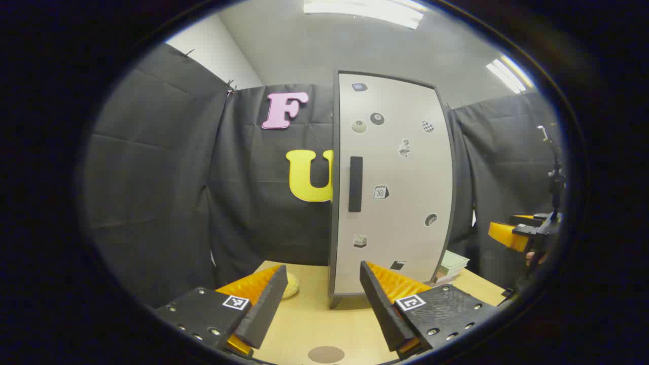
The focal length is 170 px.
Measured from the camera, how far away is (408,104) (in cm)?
39.7

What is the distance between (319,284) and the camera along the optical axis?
0.676 meters

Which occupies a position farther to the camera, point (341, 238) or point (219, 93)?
point (219, 93)

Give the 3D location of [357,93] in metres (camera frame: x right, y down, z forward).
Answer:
(0.100, -0.313, 0.406)

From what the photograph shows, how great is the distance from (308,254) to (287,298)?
1.166ft

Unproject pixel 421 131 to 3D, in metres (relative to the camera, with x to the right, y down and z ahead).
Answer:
(0.292, -0.183, 0.395)

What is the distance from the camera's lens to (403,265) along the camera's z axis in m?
0.403

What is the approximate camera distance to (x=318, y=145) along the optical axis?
0.942 m

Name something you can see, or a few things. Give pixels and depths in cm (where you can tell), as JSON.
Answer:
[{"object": "table", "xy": [314, 319]}, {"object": "cabinet door", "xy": [393, 187], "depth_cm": 39.9}, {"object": "coaster", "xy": [325, 354]}]

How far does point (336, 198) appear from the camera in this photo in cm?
41.8

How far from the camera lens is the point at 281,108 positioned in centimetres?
97.0

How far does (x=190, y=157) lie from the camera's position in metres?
0.684

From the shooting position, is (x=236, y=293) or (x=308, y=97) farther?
(x=308, y=97)

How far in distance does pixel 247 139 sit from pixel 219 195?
444 millimetres

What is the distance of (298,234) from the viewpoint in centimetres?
87.2

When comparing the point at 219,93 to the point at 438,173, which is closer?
the point at 438,173

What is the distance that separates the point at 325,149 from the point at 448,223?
767mm

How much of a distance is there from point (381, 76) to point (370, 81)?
5.5 cm
